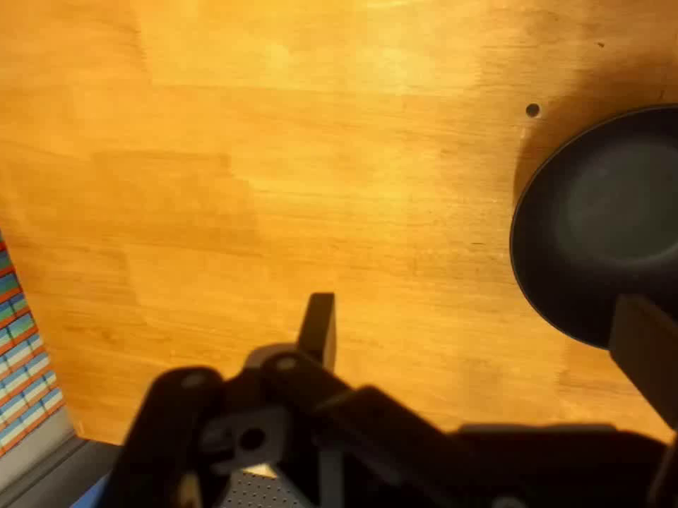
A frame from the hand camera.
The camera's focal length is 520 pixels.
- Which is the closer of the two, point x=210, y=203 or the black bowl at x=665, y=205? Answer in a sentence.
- Between point x=210, y=203 and the black bowl at x=665, y=205, the lens is nearest to the black bowl at x=665, y=205.
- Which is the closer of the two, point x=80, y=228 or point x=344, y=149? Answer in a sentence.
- Between point x=80, y=228 and point x=344, y=149, the lens is nearest to point x=344, y=149.
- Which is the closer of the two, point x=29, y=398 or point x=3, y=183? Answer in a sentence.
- Between point x=29, y=398 and point x=3, y=183, the lens is nearest to point x=3, y=183.
